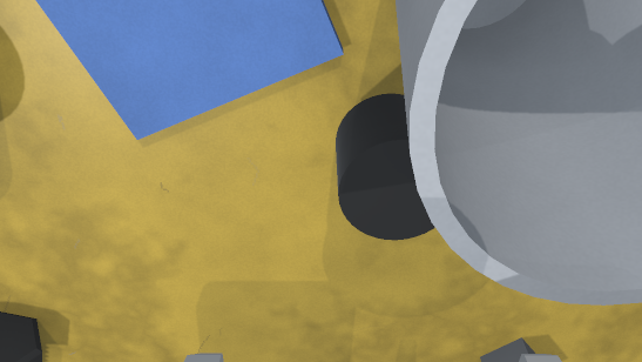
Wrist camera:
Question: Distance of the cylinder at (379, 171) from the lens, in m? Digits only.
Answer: 0.145

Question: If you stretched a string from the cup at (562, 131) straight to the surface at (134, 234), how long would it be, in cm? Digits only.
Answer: 15.6

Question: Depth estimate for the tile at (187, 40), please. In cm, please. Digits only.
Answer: 15.0

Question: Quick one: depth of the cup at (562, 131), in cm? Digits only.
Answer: 10.6

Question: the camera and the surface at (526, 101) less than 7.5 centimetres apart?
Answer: No.

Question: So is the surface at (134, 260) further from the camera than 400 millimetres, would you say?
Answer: No.

